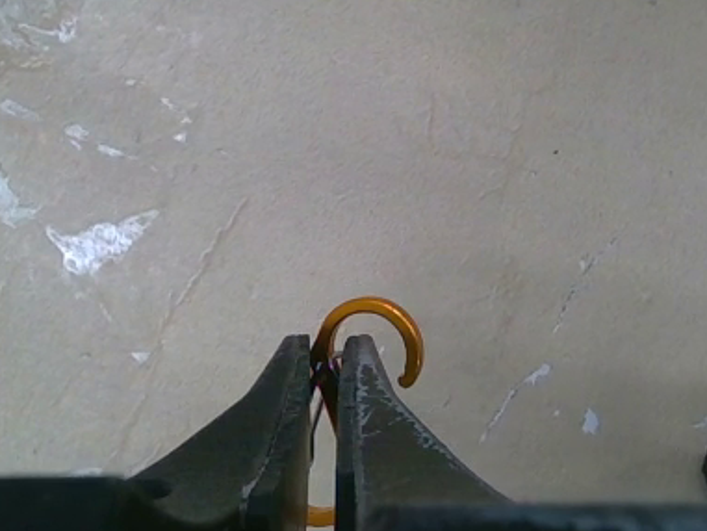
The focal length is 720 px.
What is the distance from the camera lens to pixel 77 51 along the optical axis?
21.2 centimetres

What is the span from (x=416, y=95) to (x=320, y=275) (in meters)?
0.063

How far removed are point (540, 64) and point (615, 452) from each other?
12.3cm

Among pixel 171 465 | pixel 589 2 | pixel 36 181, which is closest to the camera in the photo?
pixel 171 465

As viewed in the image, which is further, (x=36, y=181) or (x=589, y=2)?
(x=589, y=2)

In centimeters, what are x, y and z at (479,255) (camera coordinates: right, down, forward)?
(3.9, -0.3, 22.1)

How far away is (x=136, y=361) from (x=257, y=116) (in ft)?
0.261

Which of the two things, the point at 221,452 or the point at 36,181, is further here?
the point at 36,181

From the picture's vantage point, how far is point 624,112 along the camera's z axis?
0.748 ft

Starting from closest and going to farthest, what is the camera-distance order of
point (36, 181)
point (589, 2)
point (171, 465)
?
point (171, 465) → point (36, 181) → point (589, 2)

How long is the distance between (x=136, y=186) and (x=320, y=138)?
0.183 ft

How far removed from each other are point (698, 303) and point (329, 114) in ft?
0.430

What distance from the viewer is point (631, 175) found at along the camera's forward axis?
0.227 metres

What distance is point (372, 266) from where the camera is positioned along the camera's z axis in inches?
8.55

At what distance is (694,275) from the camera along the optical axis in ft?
0.746

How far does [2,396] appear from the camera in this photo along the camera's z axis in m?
0.205

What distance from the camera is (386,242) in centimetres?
21.8

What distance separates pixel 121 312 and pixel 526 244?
0.401 feet

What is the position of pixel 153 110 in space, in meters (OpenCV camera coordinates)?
(-0.059, -0.046, 0.213)

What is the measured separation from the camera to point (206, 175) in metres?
0.214

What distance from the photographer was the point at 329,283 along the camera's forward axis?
0.216 meters

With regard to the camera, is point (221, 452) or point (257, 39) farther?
point (257, 39)

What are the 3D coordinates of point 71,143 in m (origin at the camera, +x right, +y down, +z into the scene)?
(-0.082, -0.035, 0.210)
